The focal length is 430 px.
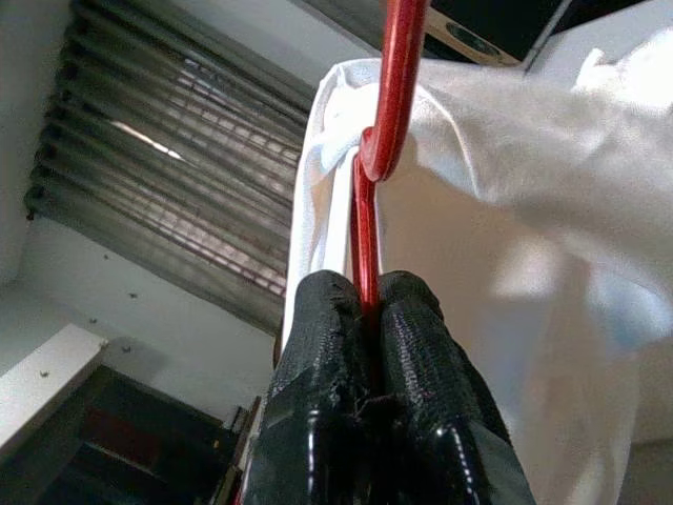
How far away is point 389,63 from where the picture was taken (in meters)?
0.067

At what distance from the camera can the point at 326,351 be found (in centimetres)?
6.4

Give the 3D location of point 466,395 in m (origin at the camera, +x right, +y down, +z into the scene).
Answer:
(0.018, 0.021, 0.060)

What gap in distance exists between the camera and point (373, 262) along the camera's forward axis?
89 millimetres

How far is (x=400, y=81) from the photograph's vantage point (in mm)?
68

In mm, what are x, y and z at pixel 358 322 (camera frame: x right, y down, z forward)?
(4, 13, 75)

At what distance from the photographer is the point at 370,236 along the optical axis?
0.090m

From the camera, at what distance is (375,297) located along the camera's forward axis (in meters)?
0.084

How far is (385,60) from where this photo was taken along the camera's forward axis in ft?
0.221

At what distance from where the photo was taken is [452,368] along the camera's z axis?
0.064 metres

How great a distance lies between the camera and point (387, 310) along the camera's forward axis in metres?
0.078

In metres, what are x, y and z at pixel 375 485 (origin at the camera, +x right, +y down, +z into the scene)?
(0.005, 0.033, 0.059)
